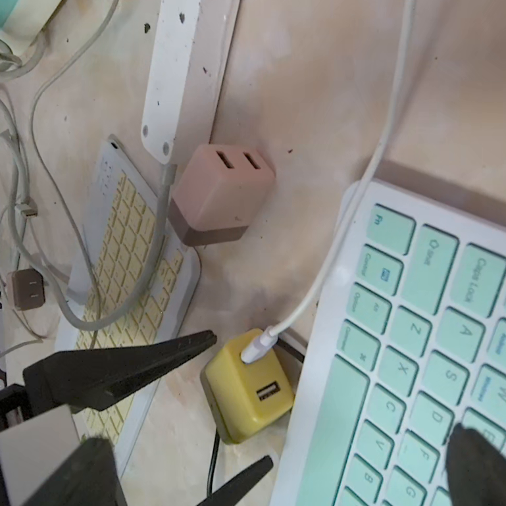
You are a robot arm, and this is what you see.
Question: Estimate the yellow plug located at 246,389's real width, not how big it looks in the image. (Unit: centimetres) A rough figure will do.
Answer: 4 cm

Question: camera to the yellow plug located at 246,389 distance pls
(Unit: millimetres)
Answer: 217 mm

